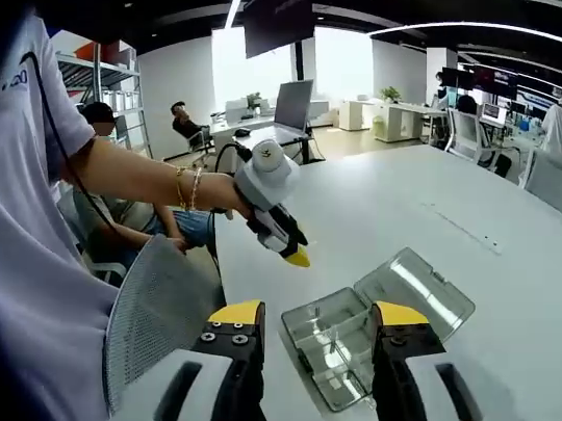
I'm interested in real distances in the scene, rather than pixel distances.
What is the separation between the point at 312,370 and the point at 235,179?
260mm

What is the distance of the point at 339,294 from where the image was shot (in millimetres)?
309

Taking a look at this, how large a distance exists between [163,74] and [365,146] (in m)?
4.254

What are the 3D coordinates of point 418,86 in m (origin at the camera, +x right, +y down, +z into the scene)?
(3.880, -3.632, 4.686)

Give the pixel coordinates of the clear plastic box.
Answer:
[335,349]

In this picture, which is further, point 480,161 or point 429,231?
point 480,161

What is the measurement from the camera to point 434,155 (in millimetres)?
939

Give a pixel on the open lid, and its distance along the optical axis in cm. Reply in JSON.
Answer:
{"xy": [415, 290], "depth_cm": 26.9}

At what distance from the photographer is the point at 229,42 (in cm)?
335.2

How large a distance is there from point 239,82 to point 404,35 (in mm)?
4696

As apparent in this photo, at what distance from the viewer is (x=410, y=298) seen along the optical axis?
26.3 centimetres

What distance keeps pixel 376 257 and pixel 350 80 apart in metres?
5.271

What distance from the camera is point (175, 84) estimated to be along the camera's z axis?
3516mm

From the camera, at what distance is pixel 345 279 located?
388 mm

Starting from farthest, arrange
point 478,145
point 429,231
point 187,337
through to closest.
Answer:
point 478,145
point 429,231
point 187,337

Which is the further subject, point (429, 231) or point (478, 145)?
point (478, 145)

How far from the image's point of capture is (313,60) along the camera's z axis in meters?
4.006

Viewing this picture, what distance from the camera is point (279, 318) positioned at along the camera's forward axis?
1.097ft

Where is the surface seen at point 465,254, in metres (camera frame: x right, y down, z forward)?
(0.417, 0.106, 0.364)
